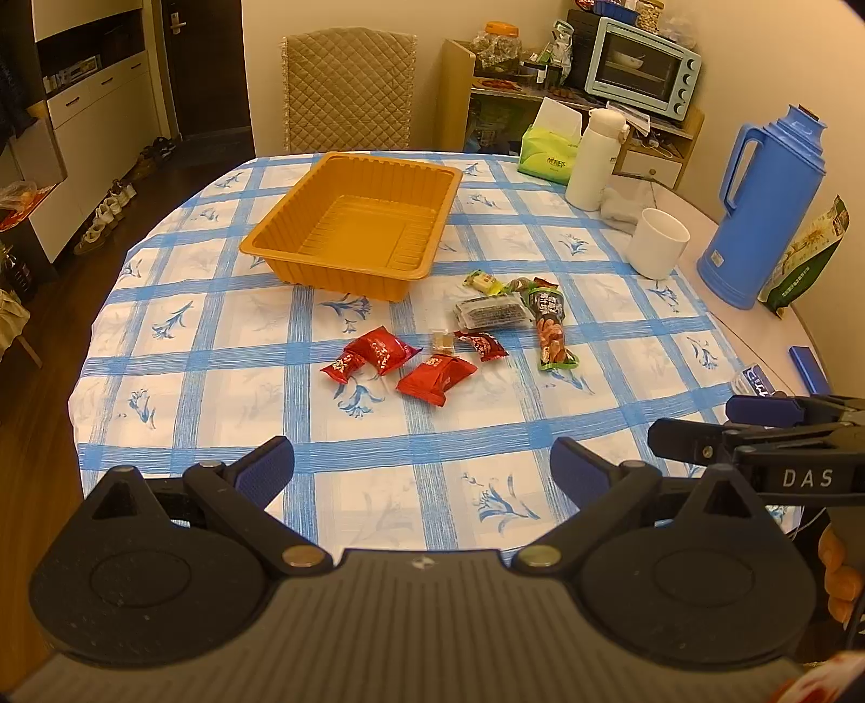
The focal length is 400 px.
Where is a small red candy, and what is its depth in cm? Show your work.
Position in the image: (439, 372)
Opposite edges: (417, 397), (456, 356)
Apparent size = sqrt((456 - 417)^2 + (397 - 356)^2) = 57 px
True size ≈ 5.5 cm
Depth = focal length * true size / apparent size = 400 * 5.5 / 57 = 38.6 cm
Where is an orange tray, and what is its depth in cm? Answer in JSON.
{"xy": [358, 225], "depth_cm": 55.3}
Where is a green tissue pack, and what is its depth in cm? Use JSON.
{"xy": [547, 154], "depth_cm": 67.3}
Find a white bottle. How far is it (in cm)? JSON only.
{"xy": [605, 135], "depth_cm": 54.1}
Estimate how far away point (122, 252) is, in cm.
163.7
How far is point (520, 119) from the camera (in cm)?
140.8
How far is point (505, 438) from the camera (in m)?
0.36
